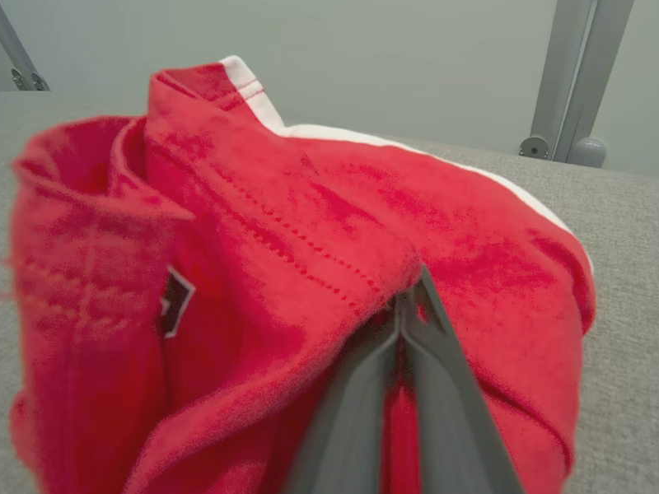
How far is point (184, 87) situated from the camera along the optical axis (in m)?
0.14

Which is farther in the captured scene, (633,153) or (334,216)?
(633,153)

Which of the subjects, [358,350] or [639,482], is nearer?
[358,350]

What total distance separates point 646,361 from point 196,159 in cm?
15.5

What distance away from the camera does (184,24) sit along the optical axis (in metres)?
0.64

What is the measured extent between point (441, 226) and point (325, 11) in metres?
0.51

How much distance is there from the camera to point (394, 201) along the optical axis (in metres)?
0.12

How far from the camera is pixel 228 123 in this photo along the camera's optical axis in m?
0.12

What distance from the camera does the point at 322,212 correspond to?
94 millimetres

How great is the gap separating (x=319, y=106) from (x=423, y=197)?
0.55 meters

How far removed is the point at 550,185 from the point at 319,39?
0.44m

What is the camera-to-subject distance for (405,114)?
56.1cm

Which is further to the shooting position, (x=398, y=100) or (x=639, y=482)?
(x=398, y=100)

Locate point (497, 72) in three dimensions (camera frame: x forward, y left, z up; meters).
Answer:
(0.466, -0.204, 0.212)

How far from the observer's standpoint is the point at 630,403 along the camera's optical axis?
11.7 centimetres

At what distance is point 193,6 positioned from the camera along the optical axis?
61.3cm

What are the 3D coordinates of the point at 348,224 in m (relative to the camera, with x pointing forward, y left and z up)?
(0.092, -0.005, 0.005)

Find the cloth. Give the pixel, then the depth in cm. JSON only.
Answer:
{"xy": [376, 258], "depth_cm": 8.6}

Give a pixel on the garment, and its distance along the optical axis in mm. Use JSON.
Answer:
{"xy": [320, 275], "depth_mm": 82}
